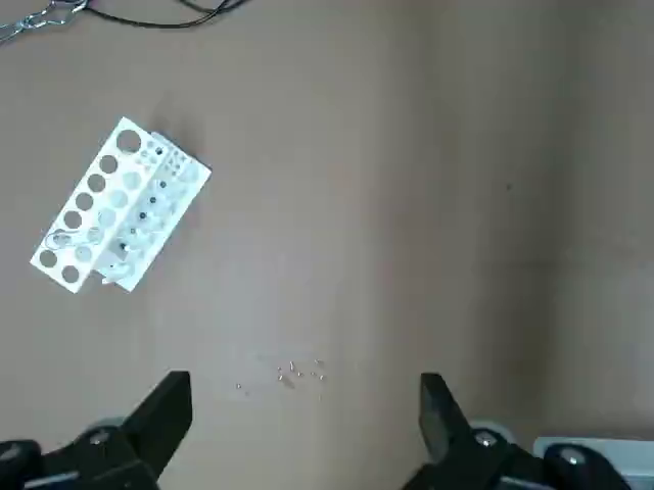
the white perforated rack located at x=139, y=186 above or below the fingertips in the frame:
Above.
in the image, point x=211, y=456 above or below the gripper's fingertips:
Below.
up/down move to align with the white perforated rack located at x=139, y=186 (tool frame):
9 cm up.
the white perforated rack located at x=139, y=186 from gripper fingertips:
41 cm.
